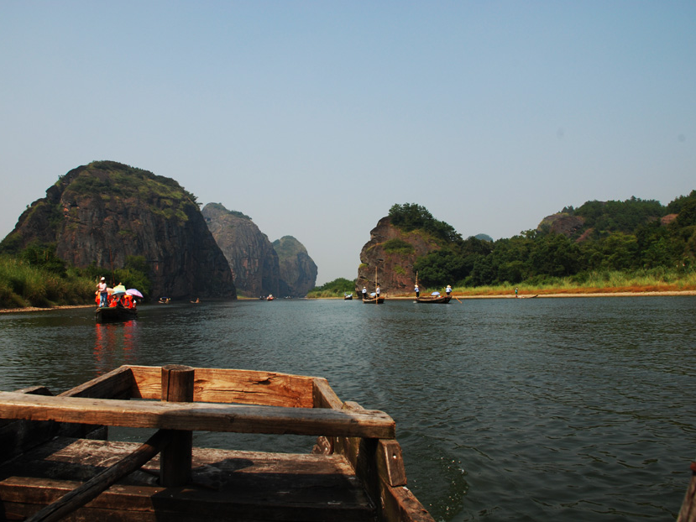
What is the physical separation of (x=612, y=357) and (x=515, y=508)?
439 inches

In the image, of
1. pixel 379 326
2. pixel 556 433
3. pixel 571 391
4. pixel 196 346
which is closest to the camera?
pixel 556 433

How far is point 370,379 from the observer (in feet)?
40.3

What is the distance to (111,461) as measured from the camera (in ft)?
12.5

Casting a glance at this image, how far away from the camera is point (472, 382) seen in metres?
11.5

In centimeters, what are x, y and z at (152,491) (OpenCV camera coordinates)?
(-144, 169, 330)

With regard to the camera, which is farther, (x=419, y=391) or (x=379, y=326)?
(x=379, y=326)

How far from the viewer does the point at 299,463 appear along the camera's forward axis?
4.01 m

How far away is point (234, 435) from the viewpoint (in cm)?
769

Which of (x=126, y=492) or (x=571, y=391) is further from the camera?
(x=571, y=391)

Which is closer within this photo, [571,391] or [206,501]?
[206,501]

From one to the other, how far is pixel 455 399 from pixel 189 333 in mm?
20138

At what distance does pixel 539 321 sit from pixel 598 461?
24.1 m

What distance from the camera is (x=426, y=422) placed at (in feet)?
27.0

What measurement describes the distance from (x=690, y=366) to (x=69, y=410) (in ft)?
48.6

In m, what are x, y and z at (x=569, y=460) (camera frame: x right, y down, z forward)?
(3.15, 2.84, 6.38)

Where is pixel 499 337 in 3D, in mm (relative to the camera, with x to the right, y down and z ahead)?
(7135, 3615, 21059)

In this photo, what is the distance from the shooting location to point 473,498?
17.9ft

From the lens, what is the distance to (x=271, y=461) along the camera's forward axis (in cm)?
406

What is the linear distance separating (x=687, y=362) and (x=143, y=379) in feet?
47.6

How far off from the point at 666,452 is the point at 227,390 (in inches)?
248

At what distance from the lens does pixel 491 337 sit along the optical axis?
21.2 metres

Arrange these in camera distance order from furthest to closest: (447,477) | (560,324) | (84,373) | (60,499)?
(560,324) → (84,373) → (447,477) → (60,499)
